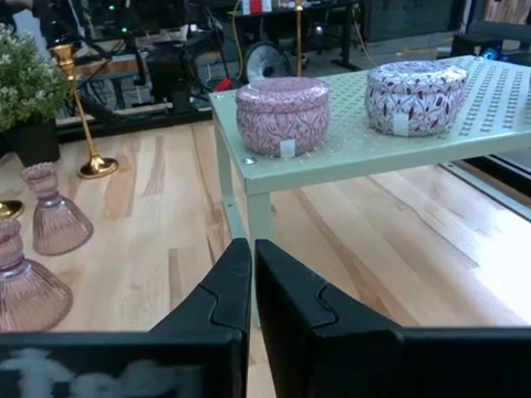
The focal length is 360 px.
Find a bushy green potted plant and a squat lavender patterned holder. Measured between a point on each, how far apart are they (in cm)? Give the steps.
Bushy green potted plant: pixel (8, 84), depth ≈ 52.3 cm
Squat lavender patterned holder: pixel (283, 103), depth ≈ 21.4 cm
Gap across the image ≈ 36.6 cm
Depth gap = 52.3 - 21.4 = 30.9 cm
Distance = sqrt(gap across the image^2 + depth gap^2) = sqrt(36.6^2 + 30.9^2) = 47.9 cm
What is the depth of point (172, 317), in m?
0.06
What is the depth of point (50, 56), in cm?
63.7
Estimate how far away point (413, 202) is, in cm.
41.0
